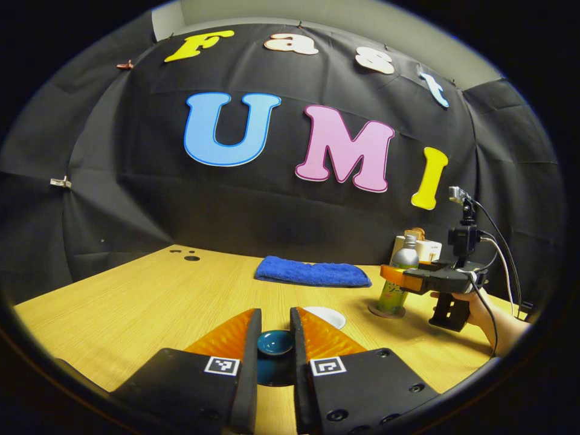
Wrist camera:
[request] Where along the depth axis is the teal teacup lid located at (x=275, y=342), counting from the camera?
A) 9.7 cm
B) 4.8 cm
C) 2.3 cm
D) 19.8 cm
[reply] A
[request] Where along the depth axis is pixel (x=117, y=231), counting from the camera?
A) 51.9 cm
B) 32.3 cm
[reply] A
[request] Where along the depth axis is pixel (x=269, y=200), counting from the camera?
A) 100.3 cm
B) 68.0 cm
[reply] B
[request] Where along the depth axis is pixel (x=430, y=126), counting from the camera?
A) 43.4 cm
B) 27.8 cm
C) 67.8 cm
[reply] C
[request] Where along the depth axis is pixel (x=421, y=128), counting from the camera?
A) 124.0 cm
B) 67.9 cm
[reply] B
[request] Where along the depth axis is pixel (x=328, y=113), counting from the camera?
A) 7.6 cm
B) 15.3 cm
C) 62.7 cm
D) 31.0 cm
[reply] C
